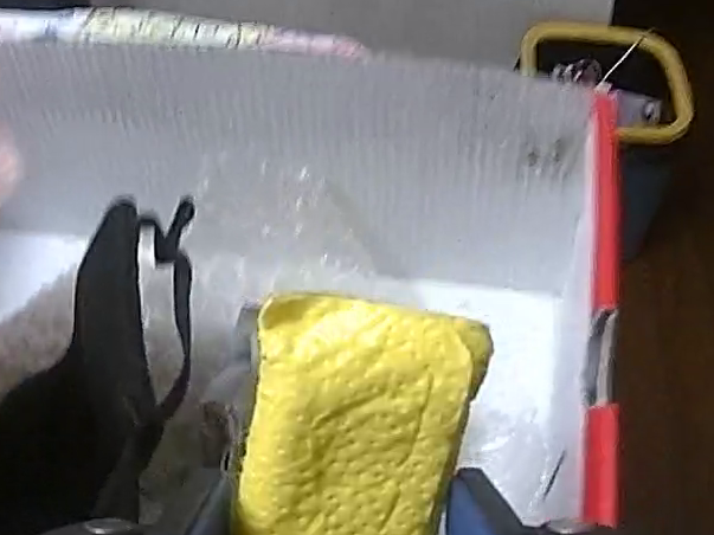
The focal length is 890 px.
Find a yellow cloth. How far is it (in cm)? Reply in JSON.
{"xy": [364, 392], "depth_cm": 13.2}
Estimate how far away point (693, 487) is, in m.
1.064
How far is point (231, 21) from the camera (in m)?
1.281
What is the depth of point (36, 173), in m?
0.339
